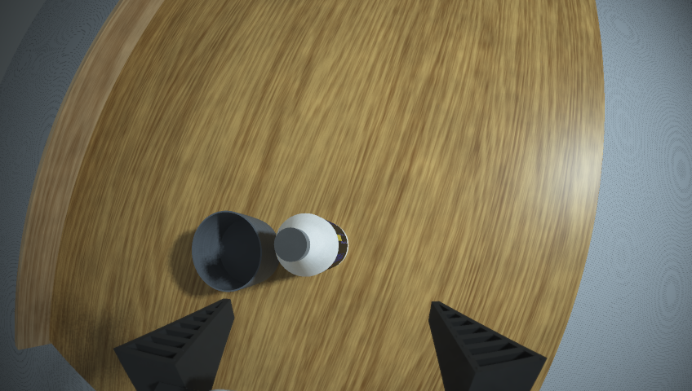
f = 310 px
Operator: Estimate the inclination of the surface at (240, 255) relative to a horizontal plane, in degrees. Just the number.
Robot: 0
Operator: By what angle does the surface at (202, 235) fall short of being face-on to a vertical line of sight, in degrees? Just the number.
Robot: 89
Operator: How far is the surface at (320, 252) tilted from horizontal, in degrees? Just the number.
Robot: 60
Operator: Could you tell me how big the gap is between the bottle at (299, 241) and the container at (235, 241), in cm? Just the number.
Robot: 3
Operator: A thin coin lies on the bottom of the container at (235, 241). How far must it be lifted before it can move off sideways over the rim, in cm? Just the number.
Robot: 7
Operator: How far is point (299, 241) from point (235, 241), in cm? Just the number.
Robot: 22
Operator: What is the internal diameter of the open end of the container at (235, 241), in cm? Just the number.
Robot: 10
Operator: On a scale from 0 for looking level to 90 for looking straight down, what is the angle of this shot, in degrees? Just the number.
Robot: 79
